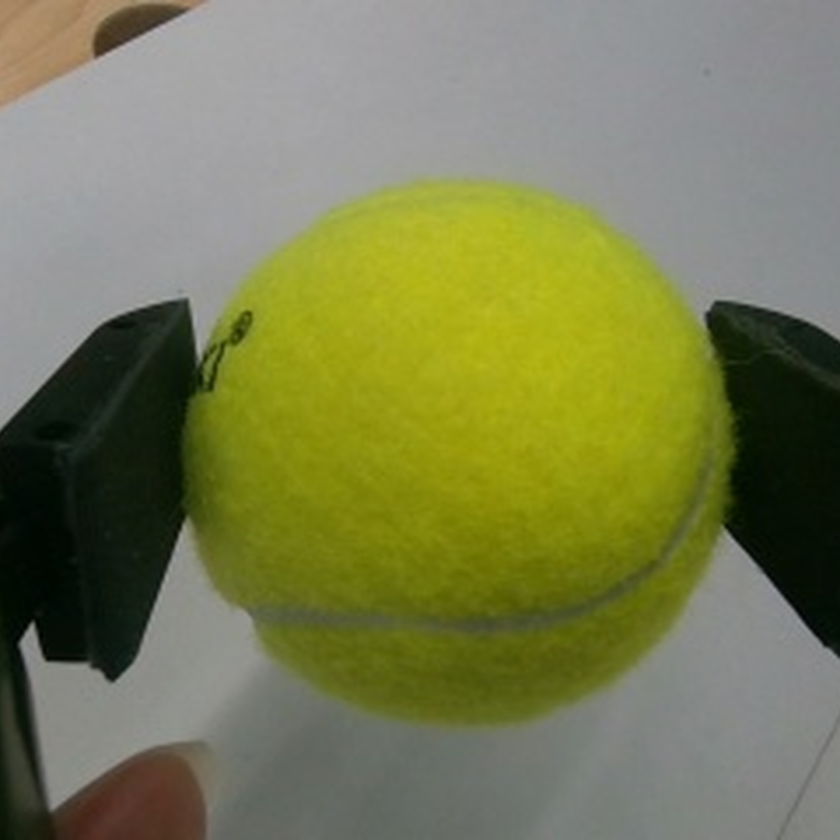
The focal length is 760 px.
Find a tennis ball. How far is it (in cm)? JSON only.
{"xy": [460, 453], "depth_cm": 8.1}
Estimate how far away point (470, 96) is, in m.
0.27
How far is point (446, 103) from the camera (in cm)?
26.9
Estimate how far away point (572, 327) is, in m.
0.09
